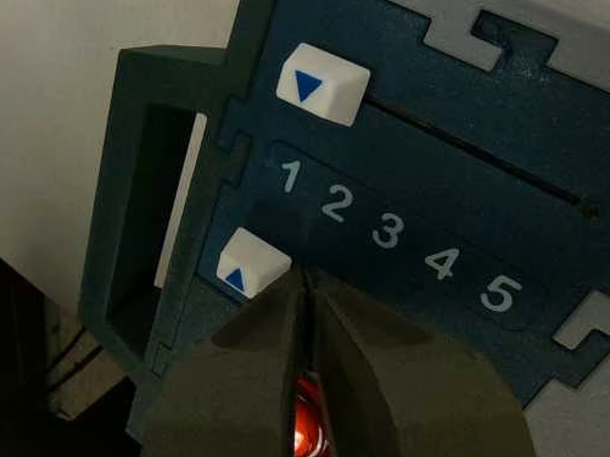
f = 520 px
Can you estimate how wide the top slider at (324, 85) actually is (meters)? 0.019
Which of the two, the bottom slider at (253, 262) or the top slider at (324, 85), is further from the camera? bottom slider
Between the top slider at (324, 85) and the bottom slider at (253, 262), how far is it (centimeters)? 5.4
